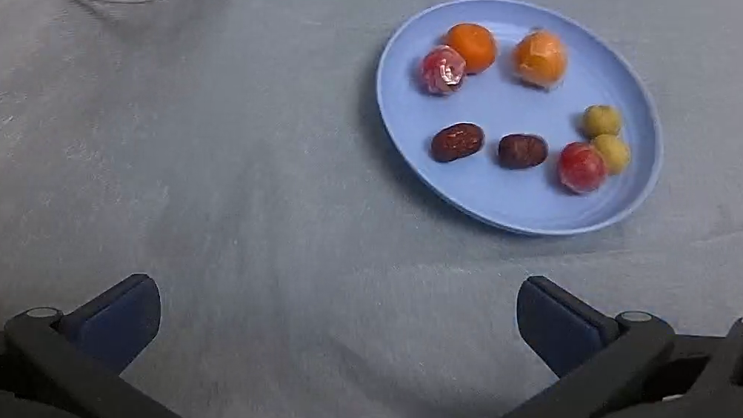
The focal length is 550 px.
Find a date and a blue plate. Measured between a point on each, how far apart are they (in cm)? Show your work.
Date: pixel (455, 142), depth ≈ 33.3 cm
Blue plate: pixel (529, 202), depth ≈ 32.5 cm
Offset in the image plane ≈ 5.9 cm
Depth offset = 33.3 − 32.5 = 0.8 cm
Straight-line distance = √(offset in the image plane² + depth offset²) = √(5.9² + 0.8²) = 6.0 cm
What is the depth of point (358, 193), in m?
0.327
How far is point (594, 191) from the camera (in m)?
0.329
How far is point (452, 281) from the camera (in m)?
0.298
